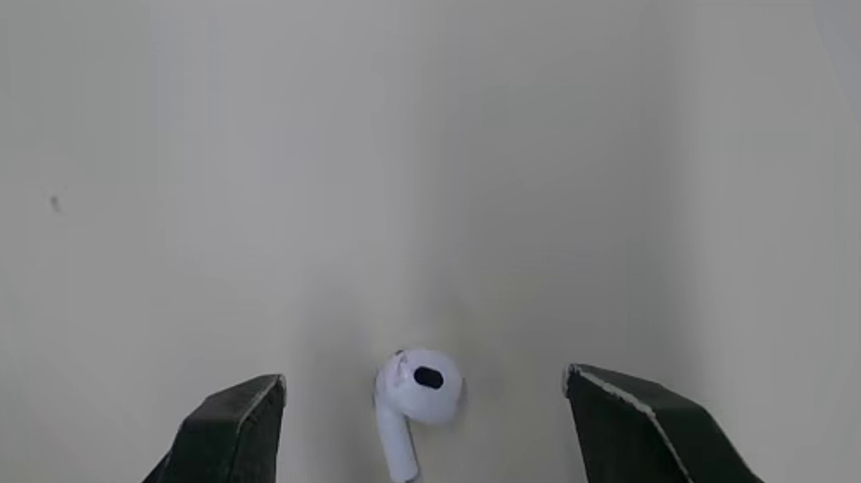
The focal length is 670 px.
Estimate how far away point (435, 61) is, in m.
0.126
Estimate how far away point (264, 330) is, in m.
0.139
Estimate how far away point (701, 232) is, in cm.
13.2
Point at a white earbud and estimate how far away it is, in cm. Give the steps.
Position in the image: (418, 383)
Opposite edges: (377, 417), (452, 417)
Span in the image = 452 - 377 = 75 px
Physical span ≈ 1.6 cm
Distance = focal length × physical span / span in the image = 670 × 1.6 / 75 = 14.3 cm
